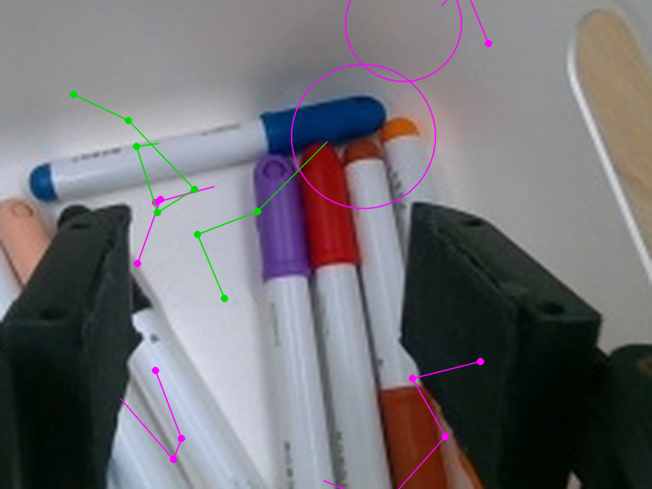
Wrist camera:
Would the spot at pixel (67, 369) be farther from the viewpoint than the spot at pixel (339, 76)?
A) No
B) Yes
A
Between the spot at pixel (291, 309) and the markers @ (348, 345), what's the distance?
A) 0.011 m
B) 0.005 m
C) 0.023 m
C
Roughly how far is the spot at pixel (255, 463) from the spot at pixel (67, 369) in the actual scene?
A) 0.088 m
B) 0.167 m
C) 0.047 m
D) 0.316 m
B
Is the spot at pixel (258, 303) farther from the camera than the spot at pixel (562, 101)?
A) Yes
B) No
A
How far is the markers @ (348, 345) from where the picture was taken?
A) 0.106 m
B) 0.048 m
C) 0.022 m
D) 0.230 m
D
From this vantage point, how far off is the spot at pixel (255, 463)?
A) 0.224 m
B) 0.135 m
A
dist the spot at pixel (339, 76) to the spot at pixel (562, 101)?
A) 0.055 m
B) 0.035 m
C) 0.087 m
C
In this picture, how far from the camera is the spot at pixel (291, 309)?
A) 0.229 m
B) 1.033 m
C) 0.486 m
A
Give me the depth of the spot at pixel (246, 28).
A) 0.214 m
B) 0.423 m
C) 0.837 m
A
